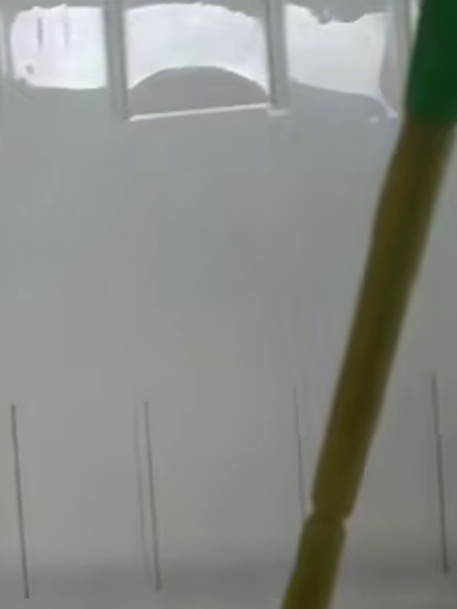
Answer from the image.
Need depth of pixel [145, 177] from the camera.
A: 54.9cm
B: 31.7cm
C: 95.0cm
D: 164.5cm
B
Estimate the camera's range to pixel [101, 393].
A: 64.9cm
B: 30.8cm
B
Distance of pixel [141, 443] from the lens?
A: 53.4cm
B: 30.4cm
B
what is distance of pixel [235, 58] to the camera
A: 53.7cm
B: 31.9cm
B
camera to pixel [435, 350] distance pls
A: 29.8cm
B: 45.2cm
A
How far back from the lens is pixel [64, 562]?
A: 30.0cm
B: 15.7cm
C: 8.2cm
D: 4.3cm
A
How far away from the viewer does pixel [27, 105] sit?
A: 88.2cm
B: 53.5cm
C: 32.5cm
C
